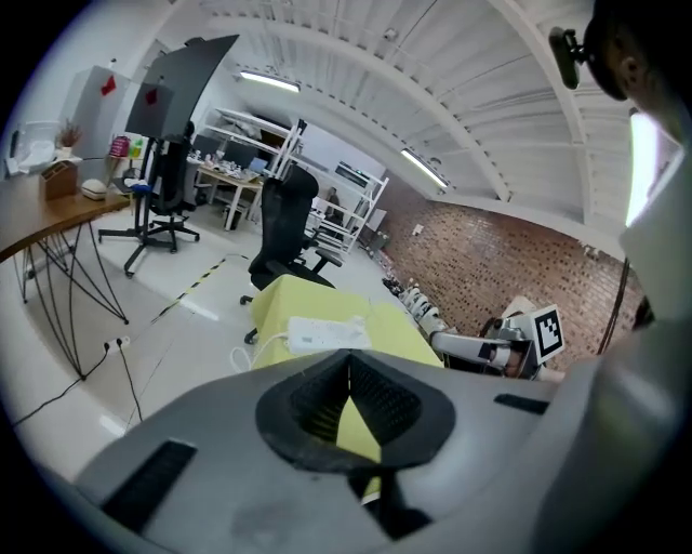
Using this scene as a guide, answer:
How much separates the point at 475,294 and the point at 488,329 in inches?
65.27

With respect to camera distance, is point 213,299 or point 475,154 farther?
point 475,154

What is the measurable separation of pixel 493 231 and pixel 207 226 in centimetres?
440.9

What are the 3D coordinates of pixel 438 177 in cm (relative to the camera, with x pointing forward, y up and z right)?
(258.2, 175.0, 172.1)

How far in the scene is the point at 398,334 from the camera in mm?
587

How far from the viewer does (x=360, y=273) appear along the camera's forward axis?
344.4 centimetres

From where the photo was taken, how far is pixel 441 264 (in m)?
2.967

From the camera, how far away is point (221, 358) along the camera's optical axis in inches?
29.85

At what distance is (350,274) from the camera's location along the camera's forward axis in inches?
122.36

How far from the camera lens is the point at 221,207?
2598 mm

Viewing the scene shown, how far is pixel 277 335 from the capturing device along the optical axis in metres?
0.328

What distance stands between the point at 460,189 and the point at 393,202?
2.898 meters

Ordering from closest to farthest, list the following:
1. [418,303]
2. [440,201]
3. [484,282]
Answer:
[484,282] < [418,303] < [440,201]

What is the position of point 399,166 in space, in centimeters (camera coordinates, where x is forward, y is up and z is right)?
(332.8, 245.5, 123.4)

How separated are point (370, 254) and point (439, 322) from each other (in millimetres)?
3347

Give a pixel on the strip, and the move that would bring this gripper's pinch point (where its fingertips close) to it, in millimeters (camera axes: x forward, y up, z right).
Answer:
(324, 332), offset (266, -94, -60)

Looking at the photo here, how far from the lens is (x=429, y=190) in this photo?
3.675 meters
